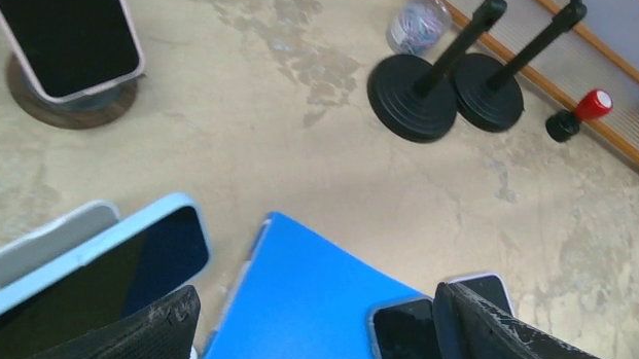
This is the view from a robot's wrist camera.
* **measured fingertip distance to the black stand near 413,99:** 387 millimetres
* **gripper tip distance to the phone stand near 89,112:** 306 millimetres
